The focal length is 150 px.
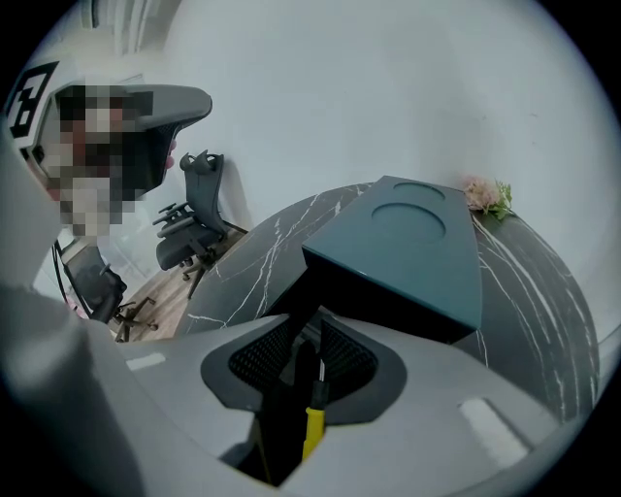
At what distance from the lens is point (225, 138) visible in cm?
76.6

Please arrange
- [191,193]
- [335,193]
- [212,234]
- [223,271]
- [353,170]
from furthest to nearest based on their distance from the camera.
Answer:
[191,193], [212,234], [353,170], [335,193], [223,271]

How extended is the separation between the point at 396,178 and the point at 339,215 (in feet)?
0.540

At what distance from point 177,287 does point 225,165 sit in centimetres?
128.3

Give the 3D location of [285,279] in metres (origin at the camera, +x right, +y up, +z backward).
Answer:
(-0.031, -0.044, -0.190)

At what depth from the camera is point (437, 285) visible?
0.077m

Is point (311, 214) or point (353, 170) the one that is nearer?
point (311, 214)

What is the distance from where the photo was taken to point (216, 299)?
0.570 ft

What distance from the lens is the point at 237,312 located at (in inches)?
6.22

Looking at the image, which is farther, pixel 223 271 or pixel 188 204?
pixel 188 204

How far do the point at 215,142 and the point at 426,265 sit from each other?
1323 mm

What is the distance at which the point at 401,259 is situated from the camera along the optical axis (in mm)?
100

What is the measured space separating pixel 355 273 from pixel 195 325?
0.654ft

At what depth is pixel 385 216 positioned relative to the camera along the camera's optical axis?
0.469 ft

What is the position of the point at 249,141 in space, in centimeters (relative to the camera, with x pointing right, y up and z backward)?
(-32.8, 57.9, -68.1)

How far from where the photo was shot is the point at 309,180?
642mm

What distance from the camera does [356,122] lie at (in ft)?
1.228

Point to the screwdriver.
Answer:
[312,427]
